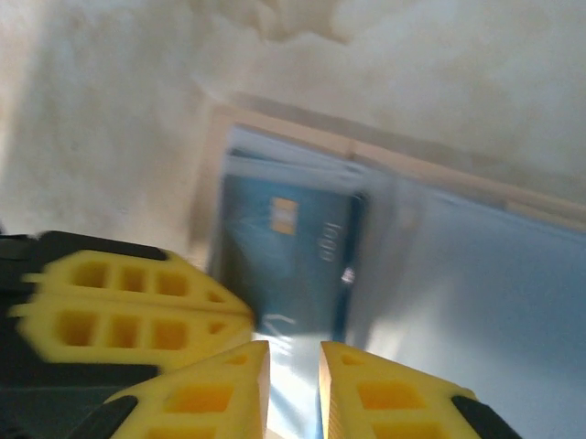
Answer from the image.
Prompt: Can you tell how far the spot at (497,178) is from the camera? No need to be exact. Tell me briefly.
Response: The distance from the camera to the spot at (497,178) is 9 centimetres.

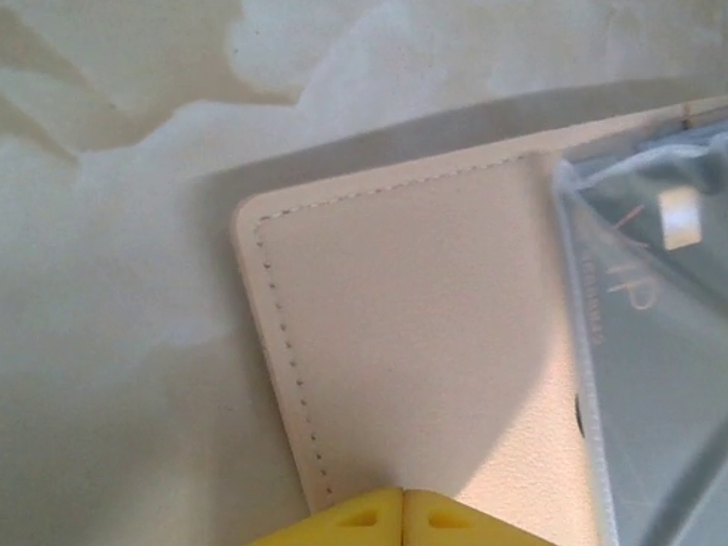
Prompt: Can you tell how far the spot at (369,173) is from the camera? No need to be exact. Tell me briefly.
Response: The distance from the camera to the spot at (369,173) is 9 centimetres.

